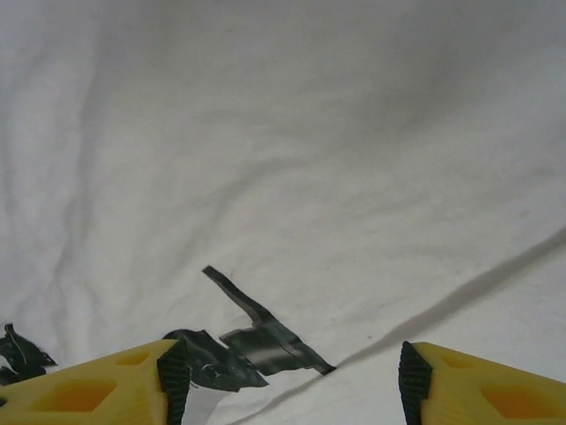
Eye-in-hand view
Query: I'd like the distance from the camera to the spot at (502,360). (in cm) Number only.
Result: 16.5
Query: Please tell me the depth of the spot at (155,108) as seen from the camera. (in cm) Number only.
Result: 13.9
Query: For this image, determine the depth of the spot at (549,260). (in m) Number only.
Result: 0.132
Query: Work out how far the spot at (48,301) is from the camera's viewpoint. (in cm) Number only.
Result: 23.5
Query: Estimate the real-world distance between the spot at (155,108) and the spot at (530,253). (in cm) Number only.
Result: 14.2
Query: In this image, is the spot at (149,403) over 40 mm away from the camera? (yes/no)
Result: yes
